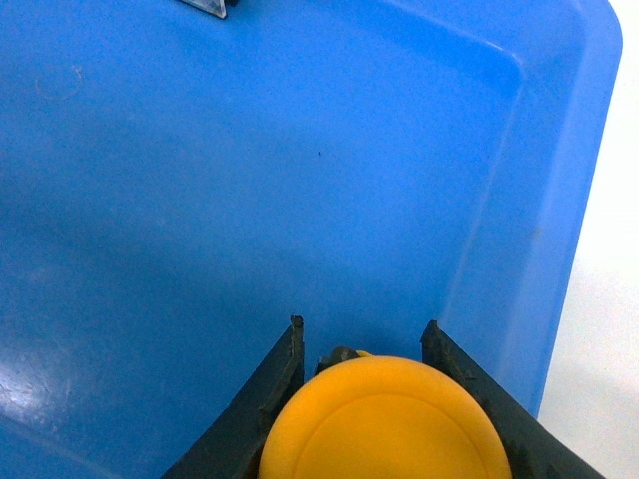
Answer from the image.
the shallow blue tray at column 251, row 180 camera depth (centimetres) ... 14
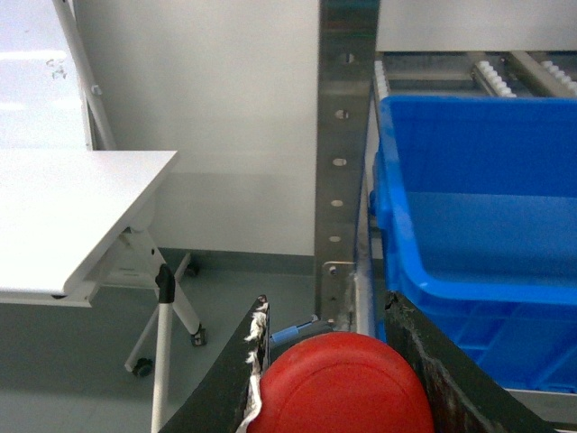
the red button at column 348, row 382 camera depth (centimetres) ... 7
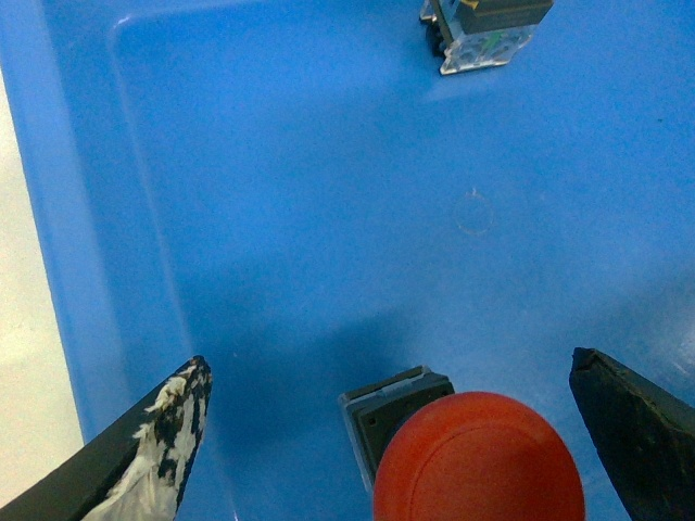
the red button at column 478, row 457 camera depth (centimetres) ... 7
